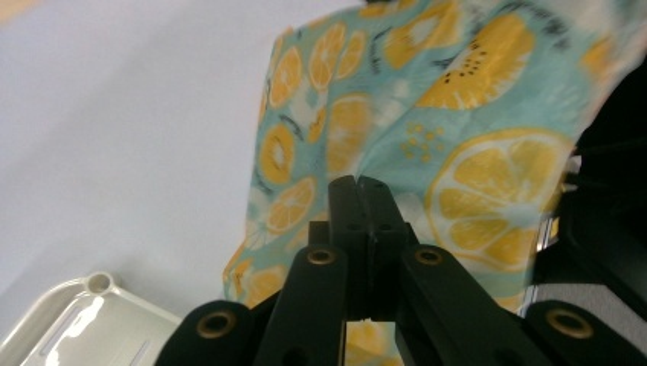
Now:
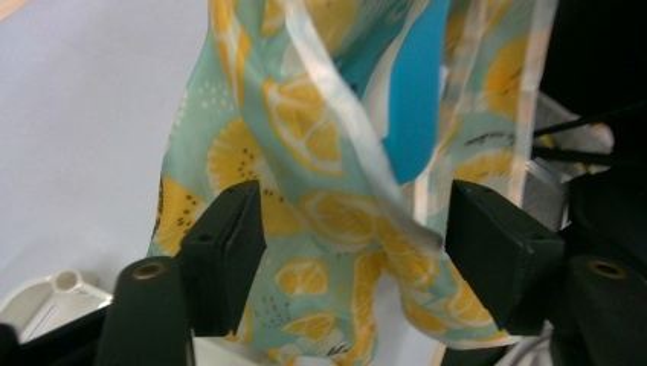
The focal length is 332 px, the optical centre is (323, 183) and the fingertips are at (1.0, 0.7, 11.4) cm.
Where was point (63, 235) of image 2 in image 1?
[86, 235]
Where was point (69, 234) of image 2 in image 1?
[92, 234]
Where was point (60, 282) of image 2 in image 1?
[91, 285]
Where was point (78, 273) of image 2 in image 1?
[110, 276]
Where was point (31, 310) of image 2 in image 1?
[53, 314]
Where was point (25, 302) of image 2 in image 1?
[48, 306]
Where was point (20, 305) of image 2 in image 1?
[44, 309]
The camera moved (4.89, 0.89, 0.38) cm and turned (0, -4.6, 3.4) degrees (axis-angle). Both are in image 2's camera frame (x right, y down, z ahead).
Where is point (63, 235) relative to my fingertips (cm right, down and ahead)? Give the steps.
In image 1: (86, 235)
Lens distortion: small
Corrected for the turn = (86, 235) rotated by (0, 4.6, -3.4) degrees = (127, 245)
Shift in x = 127 - 63 = 64 px
Pixels from centre = 127 - 323 = -196 px
Depth = (focal length * move right - pixels from centre * move ahead) / shift = (332 * 4.89 - (-196) * 0.38) / 64 = (1623.48 - (-74.48)) / 64 = 1697.96 / 64 = 26.5 cm
Right of the camera ~ -21.1 cm
Down from the camera ~ 4.2 cm
Offset = (right, down, depth) - fingertips = (-21.1, 4.2, 26.5) - (1.0, 0.7, 11.4) = (-22.1, 3.5, 15.1) cm
If I closed now, would that point be between the fingertips? no
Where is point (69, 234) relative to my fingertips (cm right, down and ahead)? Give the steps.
In image 1: (92, 234)
Lens distortion: small
Corrected for the turn = (92, 234) rotated by (0, 4.6, -3.4) degrees = (133, 244)
Shift in x = 133 - 69 = 64 px
Pixels from centre = 133 - 323 = -190 px
Depth = (focal length * move right - pixels from centre * move ahead) / shift = (332 * 4.89 - (-190) * 0.38) / 64 = (1623.48 - (-72.2)) / 64 = 1695.68 / 64 = 26.5 cm
Right of the camera ~ -20.6 cm
Down from the camera ~ 4.1 cm
Offset = (right, down, depth) - fingertips = (-20.6, 4.1, 26.5) - (1.0, 0.7, 11.4) = (-21.6, 3.4, 15.1) cm
If I closed now, would that point be between the fingertips? no
